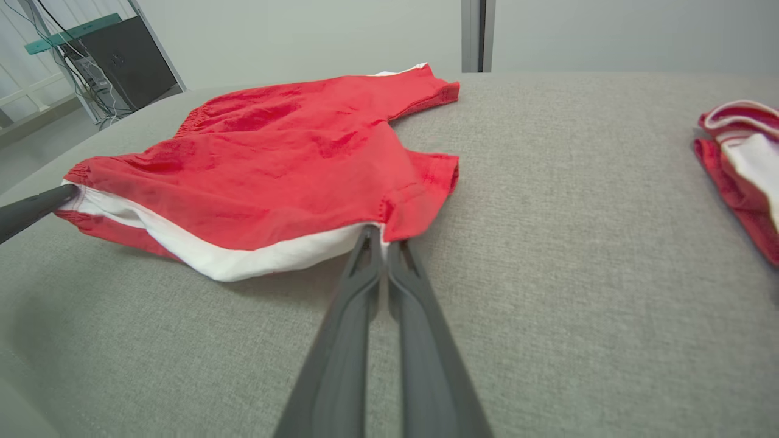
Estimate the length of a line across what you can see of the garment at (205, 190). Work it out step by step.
Physical size ≈ 27.2 cm
Opposite edges: (59, 217), (419, 153)
Apparent size = √((419 − 59)² + (217 − 153)²) = 366 px
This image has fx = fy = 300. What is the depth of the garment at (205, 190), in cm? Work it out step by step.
Depth = focal length × physical size / apparent size = 300 × 27.2 / 366 = 22.3 cm
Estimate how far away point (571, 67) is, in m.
0.586
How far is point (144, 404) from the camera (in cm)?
15.7
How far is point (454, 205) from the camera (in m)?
0.201
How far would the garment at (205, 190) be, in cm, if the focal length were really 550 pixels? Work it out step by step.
Depth = focal length × physical size / apparent size = 550 × 27.2 / 366 = 40.9 cm
